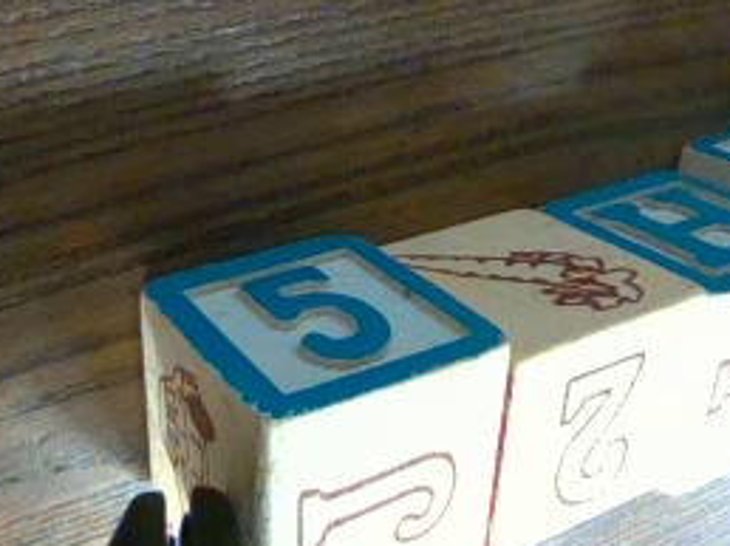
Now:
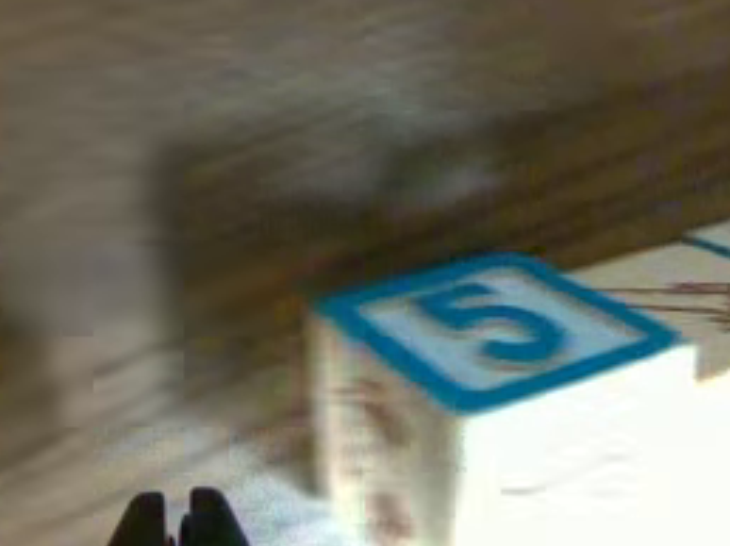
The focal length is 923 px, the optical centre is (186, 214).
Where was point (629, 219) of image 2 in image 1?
[459, 175]
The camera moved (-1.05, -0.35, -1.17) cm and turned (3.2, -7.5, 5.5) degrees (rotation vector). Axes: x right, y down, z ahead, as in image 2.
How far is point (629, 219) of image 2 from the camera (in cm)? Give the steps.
Same point in image 1: (459, 175)
Lens distortion: small
With the camera's turn undone = (459, 175) rotated by (-3.2, 7.5, -5.5) degrees = (593, 193)
Shift in x = 593 - 629 = -36 px
Pixels from centre = 593 - 186 = 407 px
Depth = (focal length * move right - pixels from centre * move ahead) / shift = (923 * (-1.05) - 407 * (-1.17)) / (-36) = (-969.15 - (-476.19)) / (-36) = -492.96 / (-36) = 13.7 cm
